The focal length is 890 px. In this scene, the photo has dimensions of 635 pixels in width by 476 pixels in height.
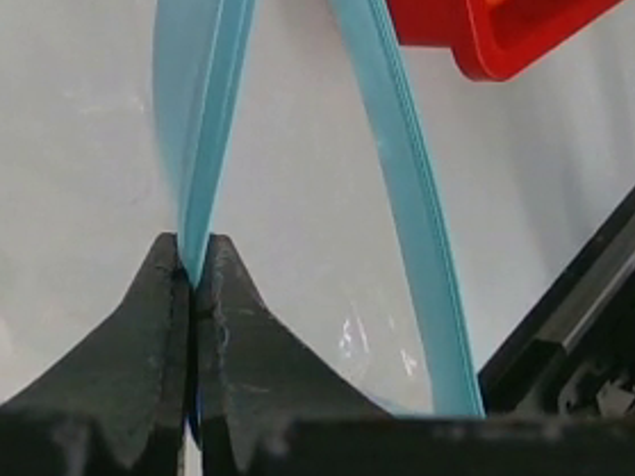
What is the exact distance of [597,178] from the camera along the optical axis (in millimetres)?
612

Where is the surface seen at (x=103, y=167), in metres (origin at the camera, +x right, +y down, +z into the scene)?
(-0.082, -0.027, 0.333)

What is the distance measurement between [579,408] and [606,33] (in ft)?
0.79

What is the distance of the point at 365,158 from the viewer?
0.44 m

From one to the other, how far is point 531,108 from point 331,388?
480 mm

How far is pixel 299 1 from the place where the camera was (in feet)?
1.29

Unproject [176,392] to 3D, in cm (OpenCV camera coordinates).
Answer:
(-1.4, 1.5, 8.6)

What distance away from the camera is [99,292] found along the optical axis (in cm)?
33.9

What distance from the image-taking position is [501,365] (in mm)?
555

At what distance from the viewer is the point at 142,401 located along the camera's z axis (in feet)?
0.27

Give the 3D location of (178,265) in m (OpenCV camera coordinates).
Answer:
(-0.020, 0.004, 0.127)

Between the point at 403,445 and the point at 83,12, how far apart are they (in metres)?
0.31

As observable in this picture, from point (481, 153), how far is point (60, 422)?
490 mm

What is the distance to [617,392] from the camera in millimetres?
629

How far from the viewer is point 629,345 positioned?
0.62 metres

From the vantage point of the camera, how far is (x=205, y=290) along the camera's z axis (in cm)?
11.7
